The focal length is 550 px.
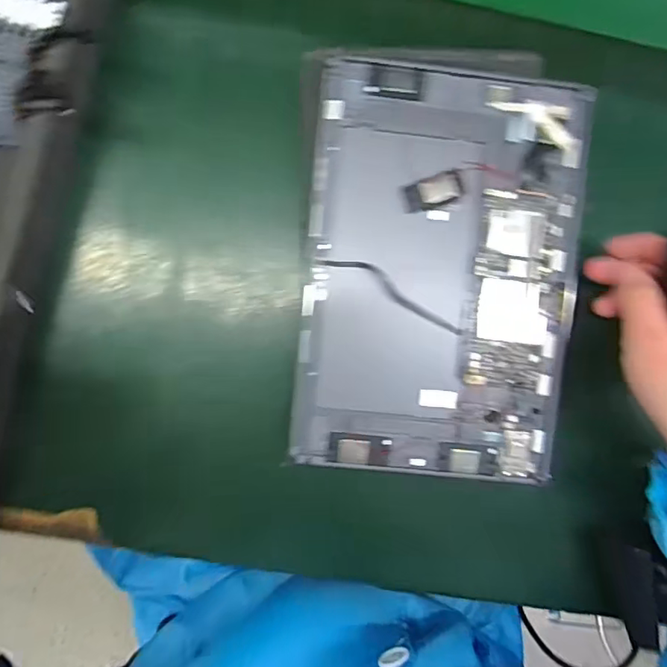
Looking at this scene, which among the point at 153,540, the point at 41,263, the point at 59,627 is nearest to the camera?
the point at 41,263

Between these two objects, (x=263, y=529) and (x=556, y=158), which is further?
(x=263, y=529)

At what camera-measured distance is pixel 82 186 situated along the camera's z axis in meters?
0.356

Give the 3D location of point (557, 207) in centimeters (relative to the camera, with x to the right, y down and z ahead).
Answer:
(14.4, -8.1, 35.5)

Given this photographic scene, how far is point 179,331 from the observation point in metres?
0.363

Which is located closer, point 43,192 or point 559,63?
point 43,192

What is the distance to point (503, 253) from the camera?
351mm

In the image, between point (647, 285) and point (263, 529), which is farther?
point (263, 529)

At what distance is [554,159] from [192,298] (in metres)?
0.250

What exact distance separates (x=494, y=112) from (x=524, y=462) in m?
0.225

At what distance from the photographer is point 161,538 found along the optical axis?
473 millimetres

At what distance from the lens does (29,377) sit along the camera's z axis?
0.370m

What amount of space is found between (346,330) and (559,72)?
224 millimetres

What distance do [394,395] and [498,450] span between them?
0.076 m

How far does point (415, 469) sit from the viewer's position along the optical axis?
0.358 meters

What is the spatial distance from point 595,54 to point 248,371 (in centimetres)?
31.1

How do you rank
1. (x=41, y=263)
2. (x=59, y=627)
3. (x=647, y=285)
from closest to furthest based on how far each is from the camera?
(x=647, y=285) < (x=41, y=263) < (x=59, y=627)

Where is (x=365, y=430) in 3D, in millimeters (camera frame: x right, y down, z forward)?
(21, 63, 355)

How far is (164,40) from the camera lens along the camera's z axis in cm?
35.4

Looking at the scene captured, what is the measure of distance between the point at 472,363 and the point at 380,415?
6.8cm

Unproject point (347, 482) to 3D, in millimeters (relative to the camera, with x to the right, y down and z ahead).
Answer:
(13, 140, 517)

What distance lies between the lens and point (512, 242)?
35.0 cm

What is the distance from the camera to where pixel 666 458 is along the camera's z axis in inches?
12.62
